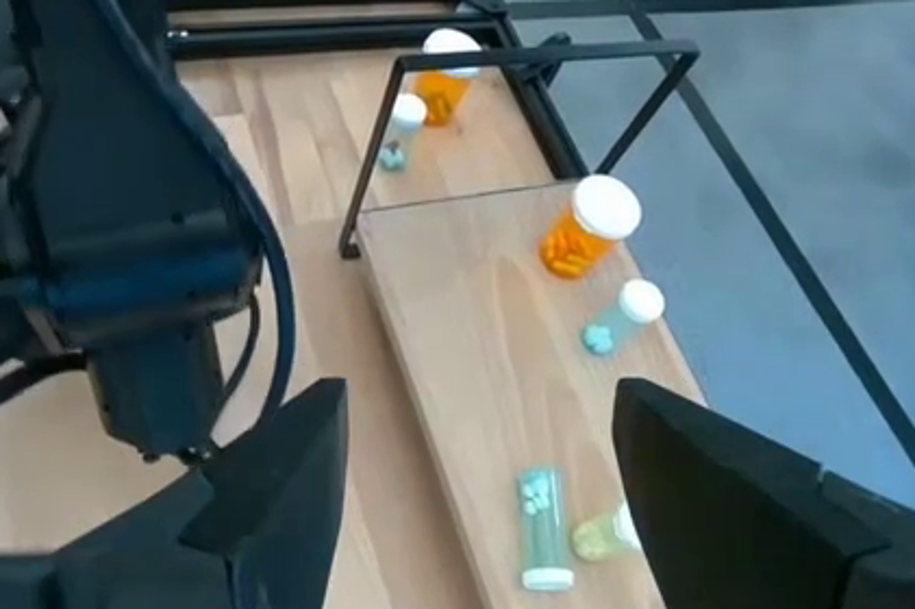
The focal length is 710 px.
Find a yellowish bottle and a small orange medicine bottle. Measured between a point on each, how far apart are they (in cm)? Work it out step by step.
Yellowish bottle: at (607, 536), depth ≈ 40.5 cm
Small orange medicine bottle: at (603, 216), depth ≈ 44.2 cm
Gap in the image plane ≈ 18.8 cm
Depth gap = 44.2 - 40.5 = 3.7 cm
Total distance = √(gap in the image plane² + depth gap²) = √(18.8² + 3.7²) = 19.2 cm
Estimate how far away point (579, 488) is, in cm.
42.2
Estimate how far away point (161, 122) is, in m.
0.21
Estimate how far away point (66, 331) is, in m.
0.22
